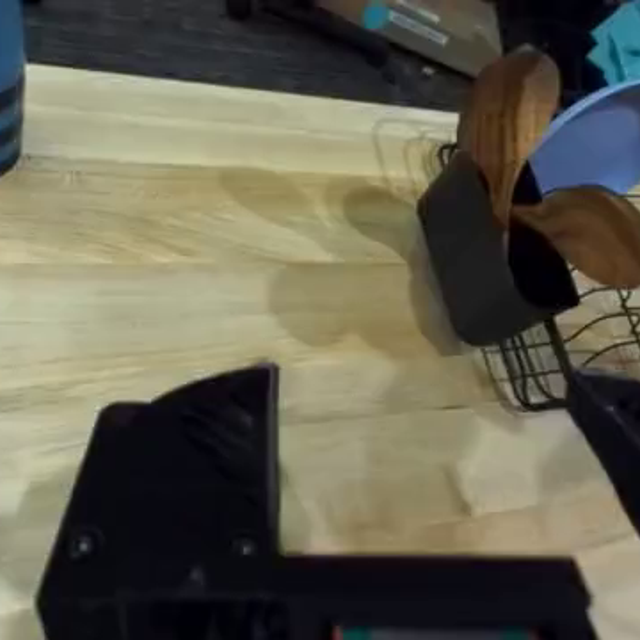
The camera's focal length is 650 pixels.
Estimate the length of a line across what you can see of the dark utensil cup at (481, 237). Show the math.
Real span ≈ 14.4 cm
Endpoints: (447, 165), (525, 327)
Apparent span = √((525 - 447)² + (327 - 165)²) = 180 px
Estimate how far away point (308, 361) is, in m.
0.522
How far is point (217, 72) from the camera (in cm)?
177.9
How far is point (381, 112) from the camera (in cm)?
65.9
